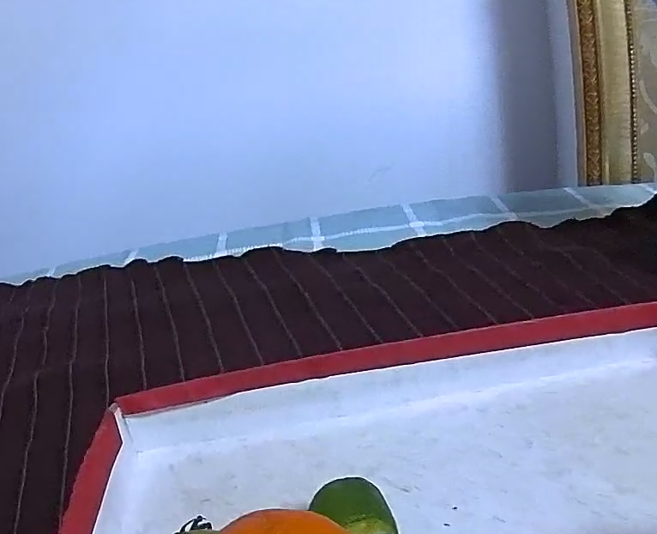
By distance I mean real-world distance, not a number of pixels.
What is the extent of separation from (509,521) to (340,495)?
74 mm

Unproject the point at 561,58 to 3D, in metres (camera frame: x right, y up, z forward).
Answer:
(0.292, 0.272, 0.748)

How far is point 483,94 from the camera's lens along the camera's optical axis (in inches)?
32.36

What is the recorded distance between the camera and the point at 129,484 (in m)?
0.283

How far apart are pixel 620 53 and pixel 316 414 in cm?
60.4

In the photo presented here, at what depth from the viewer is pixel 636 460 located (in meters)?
0.263

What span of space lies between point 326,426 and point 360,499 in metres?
0.087

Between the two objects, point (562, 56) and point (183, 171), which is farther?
point (183, 171)

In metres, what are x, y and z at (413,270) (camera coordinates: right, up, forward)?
(0.065, -0.001, 0.487)

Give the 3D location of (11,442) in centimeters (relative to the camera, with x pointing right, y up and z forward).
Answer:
(-18.9, -9.9, 33.9)

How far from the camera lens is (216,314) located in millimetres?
459

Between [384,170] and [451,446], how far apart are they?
0.620m

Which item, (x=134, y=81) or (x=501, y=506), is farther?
(x=134, y=81)

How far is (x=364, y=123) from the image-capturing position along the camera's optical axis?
33.37 inches

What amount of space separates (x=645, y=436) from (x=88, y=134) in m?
0.809

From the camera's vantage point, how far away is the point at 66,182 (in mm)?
888

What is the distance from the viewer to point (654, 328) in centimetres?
33.0

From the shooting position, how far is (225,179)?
88.5 centimetres

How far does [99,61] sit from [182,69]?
0.119 m

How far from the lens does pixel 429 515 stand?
0.252 m

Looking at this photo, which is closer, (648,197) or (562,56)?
(648,197)

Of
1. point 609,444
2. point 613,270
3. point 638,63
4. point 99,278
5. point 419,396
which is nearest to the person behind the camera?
point 609,444

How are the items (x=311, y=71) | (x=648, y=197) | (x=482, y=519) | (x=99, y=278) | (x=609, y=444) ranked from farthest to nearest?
(x=311, y=71), (x=648, y=197), (x=99, y=278), (x=609, y=444), (x=482, y=519)
